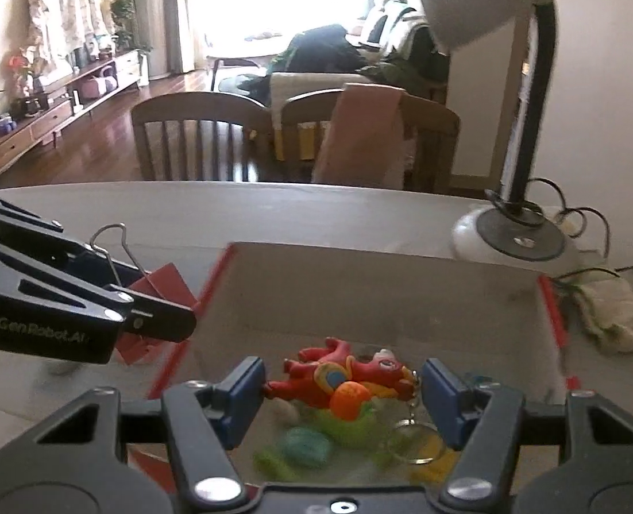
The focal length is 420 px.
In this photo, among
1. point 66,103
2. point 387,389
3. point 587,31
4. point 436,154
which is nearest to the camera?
point 387,389

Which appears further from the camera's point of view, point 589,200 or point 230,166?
point 230,166

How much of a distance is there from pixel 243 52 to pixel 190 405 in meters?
3.501

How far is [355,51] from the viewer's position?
7.096 ft

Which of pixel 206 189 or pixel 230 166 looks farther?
pixel 230 166

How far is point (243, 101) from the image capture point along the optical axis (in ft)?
3.183

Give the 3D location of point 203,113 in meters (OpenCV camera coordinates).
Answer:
(-0.290, -0.363, 1.020)

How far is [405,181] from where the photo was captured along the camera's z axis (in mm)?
1084

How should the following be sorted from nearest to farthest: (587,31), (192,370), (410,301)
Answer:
(192,370) → (410,301) → (587,31)

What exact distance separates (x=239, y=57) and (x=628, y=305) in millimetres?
3183

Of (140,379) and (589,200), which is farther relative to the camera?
(589,200)

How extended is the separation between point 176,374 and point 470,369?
0.809ft

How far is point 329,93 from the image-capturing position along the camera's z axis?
971mm

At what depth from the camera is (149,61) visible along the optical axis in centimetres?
390.3

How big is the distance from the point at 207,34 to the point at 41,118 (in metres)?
2.180

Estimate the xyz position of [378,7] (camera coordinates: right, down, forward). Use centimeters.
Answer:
(52.6, -225.6, 337.0)

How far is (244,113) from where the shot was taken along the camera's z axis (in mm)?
975

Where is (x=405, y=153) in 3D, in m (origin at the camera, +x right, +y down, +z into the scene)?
(0.218, -0.256, 1.025)

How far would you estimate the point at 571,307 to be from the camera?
1.304ft

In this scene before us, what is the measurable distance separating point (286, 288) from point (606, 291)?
362 mm

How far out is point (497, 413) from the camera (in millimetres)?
77

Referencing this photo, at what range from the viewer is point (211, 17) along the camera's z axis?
154.27 inches

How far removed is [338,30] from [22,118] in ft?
7.533
